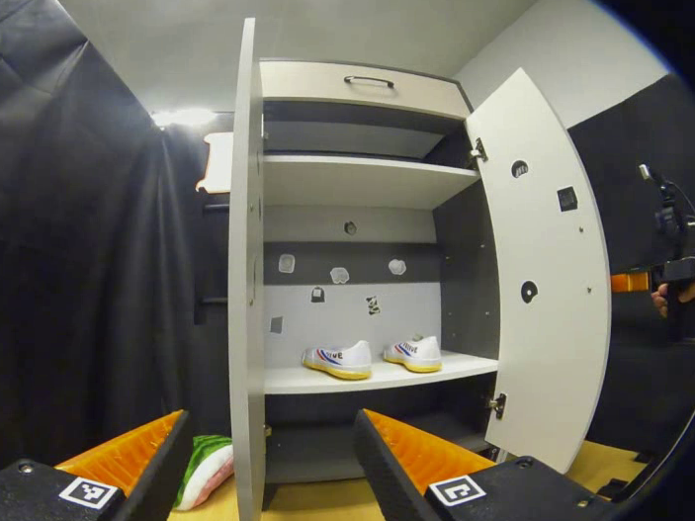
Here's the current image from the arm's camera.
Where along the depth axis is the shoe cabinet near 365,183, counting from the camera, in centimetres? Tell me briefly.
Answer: The depth of the shoe cabinet near 365,183 is 70.9 centimeters.
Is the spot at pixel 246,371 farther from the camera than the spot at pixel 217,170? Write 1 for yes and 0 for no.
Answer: 0
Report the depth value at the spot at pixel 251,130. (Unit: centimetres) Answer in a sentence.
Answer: Relative to the camera, the spot at pixel 251,130 sits at a depth of 28.4 centimeters.
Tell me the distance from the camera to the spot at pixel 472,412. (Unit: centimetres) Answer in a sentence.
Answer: The estimated depth of the spot at pixel 472,412 from the camera is 63.3 centimeters.
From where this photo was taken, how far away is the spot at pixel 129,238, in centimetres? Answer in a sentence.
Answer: Seen from the camera, the spot at pixel 129,238 lies at a depth of 84.1 centimeters.
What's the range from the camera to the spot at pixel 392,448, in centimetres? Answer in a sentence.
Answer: Seen from the camera, the spot at pixel 392,448 lies at a depth of 11.2 centimeters.
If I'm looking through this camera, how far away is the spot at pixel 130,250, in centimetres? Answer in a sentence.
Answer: The scene depth at the spot at pixel 130,250 is 84.3 centimeters.
